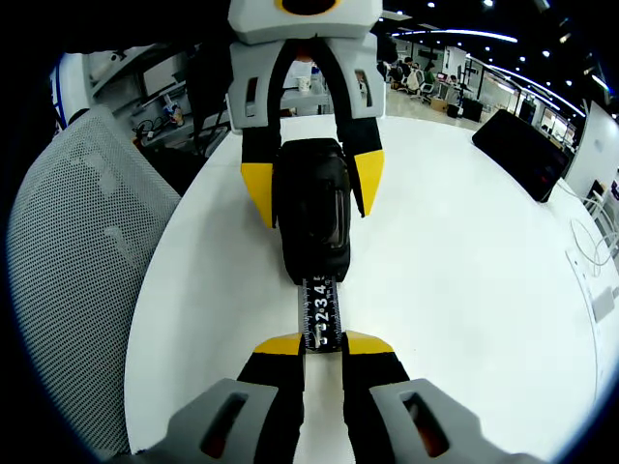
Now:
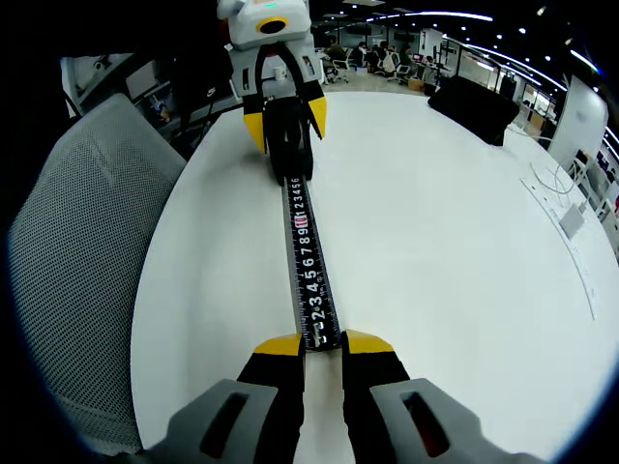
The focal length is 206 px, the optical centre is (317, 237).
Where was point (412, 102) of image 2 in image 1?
[454, 137]
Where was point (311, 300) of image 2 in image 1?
moved
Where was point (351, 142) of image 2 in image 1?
[396, 203]
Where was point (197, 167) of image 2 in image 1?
[189, 212]
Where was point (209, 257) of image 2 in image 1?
[199, 380]
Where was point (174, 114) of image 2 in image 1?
[187, 117]
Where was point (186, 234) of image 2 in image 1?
[168, 330]
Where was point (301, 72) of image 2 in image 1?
[345, 97]
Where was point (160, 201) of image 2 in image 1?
[144, 251]
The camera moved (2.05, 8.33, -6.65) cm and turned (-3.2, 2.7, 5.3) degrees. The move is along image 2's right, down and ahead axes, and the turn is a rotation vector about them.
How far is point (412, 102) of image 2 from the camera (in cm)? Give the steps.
Match in image 1: (454, 137)
Lens distortion: too large to triangulate
Estimated depth ≈ 42.5 cm
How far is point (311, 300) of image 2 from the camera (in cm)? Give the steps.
Match in image 1: it moved, so can't triangulate
Estimated depth ≈ 13.2 cm
